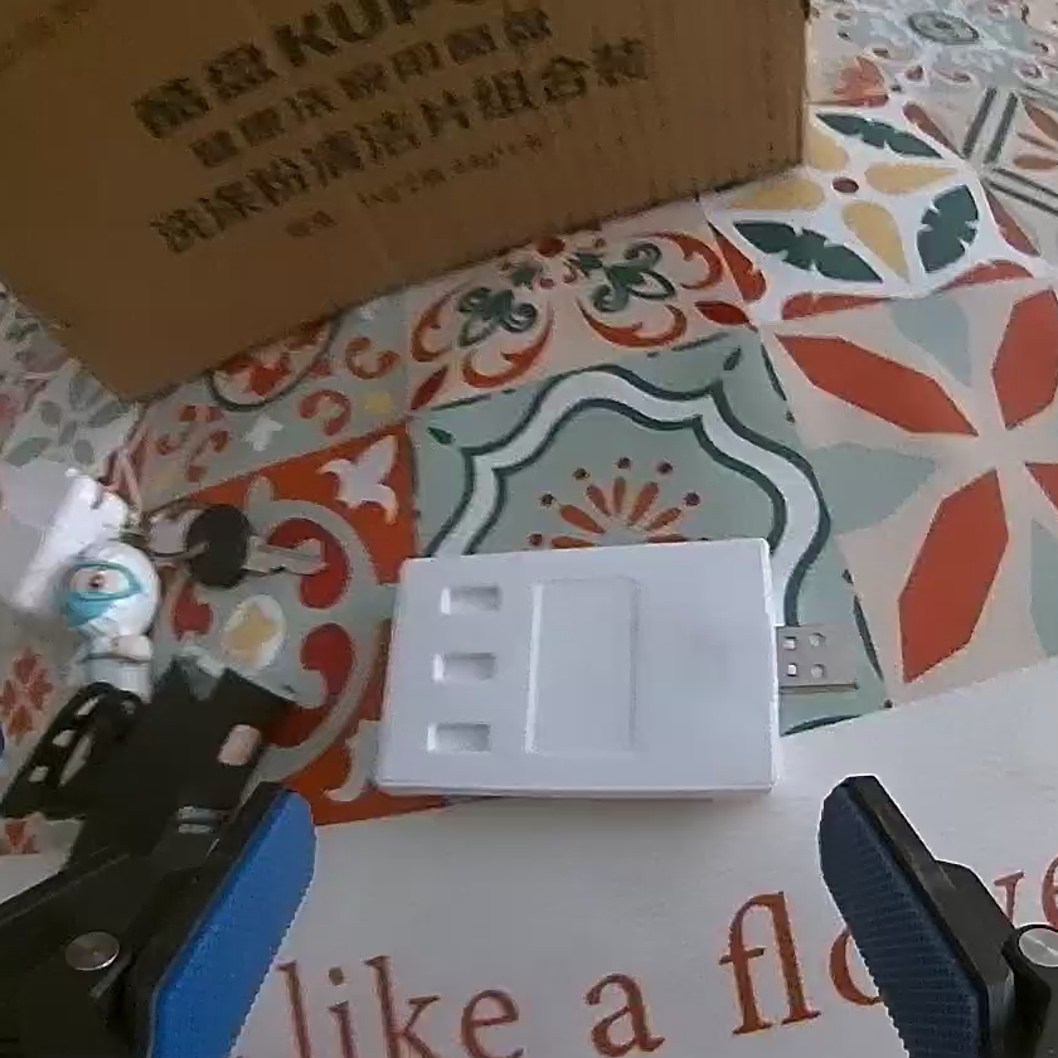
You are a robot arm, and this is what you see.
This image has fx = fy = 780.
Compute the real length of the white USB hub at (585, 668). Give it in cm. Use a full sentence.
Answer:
Lengthwise, the white USB hub at (585, 668) comes in at around 7.5 centimetres.
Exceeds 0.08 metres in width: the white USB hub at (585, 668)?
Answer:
no
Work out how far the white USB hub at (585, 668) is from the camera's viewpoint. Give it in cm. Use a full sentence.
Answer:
Seen from the camera, the white USB hub at (585, 668) lies at a depth of 14.3 centimetres.
